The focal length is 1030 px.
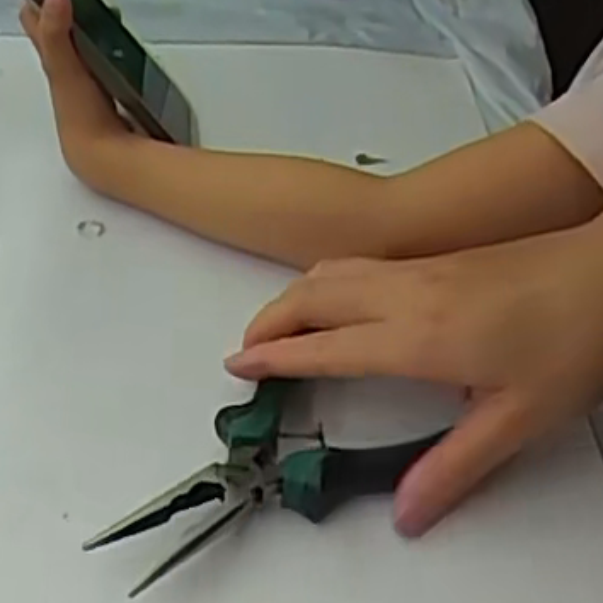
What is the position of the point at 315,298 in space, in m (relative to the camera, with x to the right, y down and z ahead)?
(0.006, -0.001, 0.402)

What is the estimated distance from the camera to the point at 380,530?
0.371 metres

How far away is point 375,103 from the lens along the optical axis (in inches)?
27.32

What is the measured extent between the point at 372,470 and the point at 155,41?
1.269ft

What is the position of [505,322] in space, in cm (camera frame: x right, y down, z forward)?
(7.0, 0.7, 36.1)

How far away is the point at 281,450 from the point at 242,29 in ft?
1.189

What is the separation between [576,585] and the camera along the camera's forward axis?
35.6 centimetres

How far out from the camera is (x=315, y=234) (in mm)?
471

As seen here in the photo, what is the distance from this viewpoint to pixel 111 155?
494 mm

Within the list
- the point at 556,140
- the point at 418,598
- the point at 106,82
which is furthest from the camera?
the point at 106,82

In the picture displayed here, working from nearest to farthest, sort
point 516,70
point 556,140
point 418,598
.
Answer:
point 418,598 → point 556,140 → point 516,70

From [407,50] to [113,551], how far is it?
1.432 feet

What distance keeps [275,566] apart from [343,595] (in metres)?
0.025

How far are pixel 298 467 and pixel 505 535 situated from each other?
76 mm

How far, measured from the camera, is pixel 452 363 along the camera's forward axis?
36.4cm

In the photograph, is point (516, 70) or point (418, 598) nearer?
point (418, 598)

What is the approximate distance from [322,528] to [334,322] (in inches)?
2.99

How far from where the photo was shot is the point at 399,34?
2.266 feet

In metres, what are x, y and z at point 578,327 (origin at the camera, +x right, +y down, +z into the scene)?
(0.095, 0.009, 0.361)

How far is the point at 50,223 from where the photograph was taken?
1.613 ft

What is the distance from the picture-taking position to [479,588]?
14.08 inches

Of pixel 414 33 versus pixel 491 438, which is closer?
pixel 491 438
